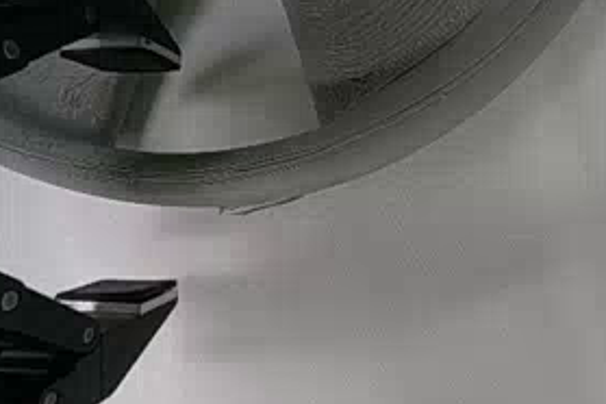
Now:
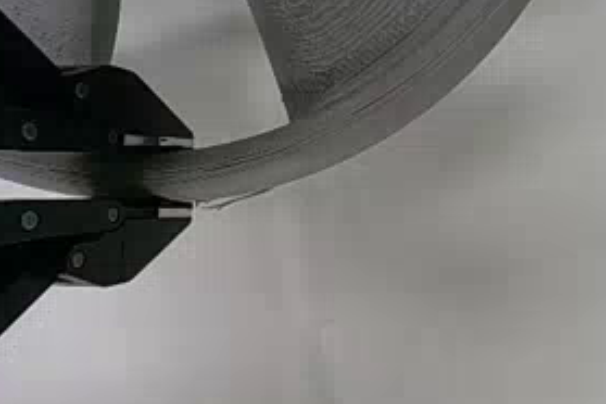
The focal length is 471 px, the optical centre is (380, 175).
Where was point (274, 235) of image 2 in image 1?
[557, 280]
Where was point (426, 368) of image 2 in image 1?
out of view
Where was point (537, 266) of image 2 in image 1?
out of view
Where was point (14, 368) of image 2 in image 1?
out of view
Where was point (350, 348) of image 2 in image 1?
out of view
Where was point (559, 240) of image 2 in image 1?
out of view
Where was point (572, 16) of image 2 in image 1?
out of view
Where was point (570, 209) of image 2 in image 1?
out of view
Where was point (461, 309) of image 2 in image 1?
out of view
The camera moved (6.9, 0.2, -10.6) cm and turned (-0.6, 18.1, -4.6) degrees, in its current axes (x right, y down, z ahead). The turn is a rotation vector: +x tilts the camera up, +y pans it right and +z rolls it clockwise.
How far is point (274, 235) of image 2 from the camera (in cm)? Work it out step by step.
Same point in image 1: (557, 280)
Lens distortion: small
Corrected for the turn = (557, 280) rotated by (0.6, -18.1, 4.6) degrees = (392, 276)
Parallax in x = 392 - 274 = 118 px
Pixels from centre = 392 - 380 = 12 px
Depth = (focal length · move right - pixels from centre · move ahead) / parallax = (471 · 6.9 - 12 · (-10.6)) / 118 = (3249.9 - (-127.2)) / 118 = 3377.1 / 118 = 28.6 cm
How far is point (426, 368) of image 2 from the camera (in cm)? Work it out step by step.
Same point in image 1: out of view, so can't triangulate
Depth by eye ≈ 30.2 cm
